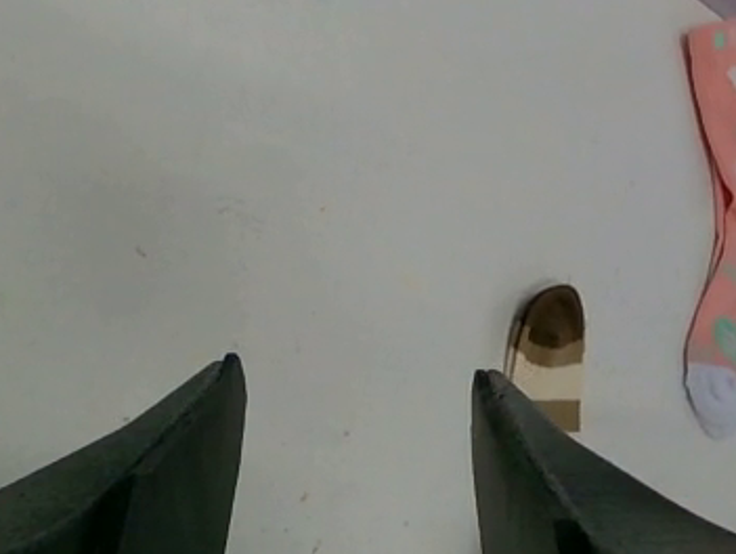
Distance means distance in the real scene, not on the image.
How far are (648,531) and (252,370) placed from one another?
342mm

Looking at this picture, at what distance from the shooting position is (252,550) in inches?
15.59

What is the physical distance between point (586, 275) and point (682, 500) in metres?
0.21

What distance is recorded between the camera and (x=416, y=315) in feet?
1.57

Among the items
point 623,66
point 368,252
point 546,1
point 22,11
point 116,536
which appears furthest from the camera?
point 623,66

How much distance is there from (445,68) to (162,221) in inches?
8.78

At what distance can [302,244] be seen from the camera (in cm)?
43.3

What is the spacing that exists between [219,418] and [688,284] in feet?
2.05

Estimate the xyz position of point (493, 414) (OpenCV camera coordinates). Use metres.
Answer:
(0.019, 0.020, 0.120)

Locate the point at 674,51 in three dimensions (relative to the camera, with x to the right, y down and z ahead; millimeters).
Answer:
(265, -195, 702)

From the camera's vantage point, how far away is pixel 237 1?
0.42 meters

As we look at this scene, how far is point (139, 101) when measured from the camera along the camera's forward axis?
383mm

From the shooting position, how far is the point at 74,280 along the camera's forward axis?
355mm

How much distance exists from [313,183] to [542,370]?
20.1cm

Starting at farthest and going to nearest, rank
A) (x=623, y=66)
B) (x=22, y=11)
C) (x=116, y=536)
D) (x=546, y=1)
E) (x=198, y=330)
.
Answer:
(x=623, y=66), (x=546, y=1), (x=198, y=330), (x=22, y=11), (x=116, y=536)

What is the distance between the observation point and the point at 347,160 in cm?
45.8

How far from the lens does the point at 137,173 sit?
379 millimetres

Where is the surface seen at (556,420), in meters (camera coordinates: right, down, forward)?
(0.125, 0.095, 0.541)

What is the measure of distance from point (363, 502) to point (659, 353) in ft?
1.02

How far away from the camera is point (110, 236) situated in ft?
1.21

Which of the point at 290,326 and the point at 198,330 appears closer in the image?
the point at 198,330

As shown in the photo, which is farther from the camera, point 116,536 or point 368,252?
point 368,252

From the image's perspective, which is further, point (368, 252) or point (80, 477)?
point (368, 252)
